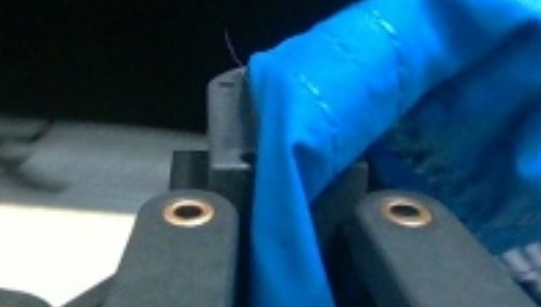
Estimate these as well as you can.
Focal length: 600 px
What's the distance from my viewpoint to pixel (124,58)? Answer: 142.6 cm
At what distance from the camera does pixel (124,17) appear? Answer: 134.8 cm
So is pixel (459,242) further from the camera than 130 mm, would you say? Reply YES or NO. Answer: NO
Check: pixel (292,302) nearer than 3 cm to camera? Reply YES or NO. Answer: NO
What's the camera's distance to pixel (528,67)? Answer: 9.1 cm
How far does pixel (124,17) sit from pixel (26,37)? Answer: 28.6 cm
